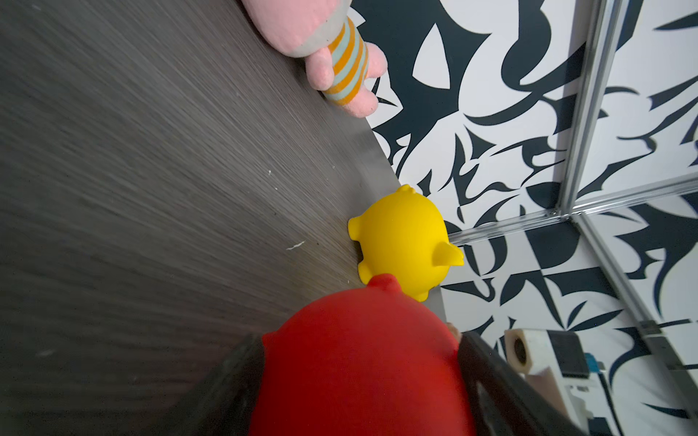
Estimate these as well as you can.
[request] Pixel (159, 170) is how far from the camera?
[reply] Around 0.113 m.
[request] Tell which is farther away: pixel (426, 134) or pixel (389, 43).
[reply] Pixel (426, 134).
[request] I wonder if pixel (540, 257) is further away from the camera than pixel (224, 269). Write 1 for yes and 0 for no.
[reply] 1
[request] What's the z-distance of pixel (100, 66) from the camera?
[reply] Around 0.103 m.
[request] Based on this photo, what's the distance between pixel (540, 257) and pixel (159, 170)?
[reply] Around 0.928 m.
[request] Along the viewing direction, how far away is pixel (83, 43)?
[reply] Around 0.099 m.
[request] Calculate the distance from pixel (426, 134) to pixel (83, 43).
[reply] Around 0.556 m.
